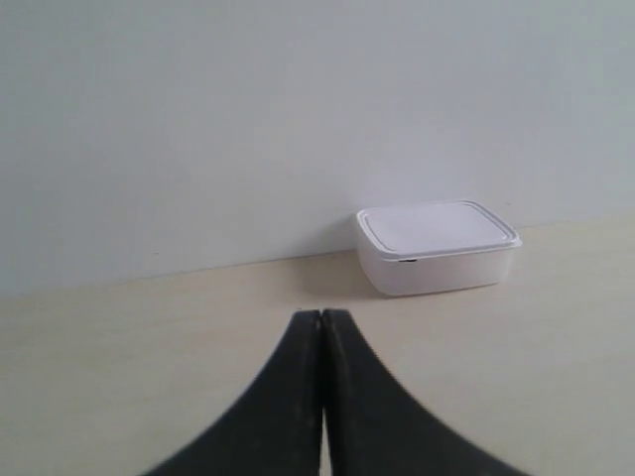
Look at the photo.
How far is it from the point at (111, 284) over to the point at (164, 167)? Report lengths in inches. Digits only. 7.1
Is the gap between the camera and the point at (584, 169) smaller than 19 inches? No.
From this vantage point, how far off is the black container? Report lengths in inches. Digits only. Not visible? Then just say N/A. N/A
What depth would a depth sensor at the camera report for the lidded white container? Report lengths in inches. Digits only. Not visible? Then just say N/A. 22.3
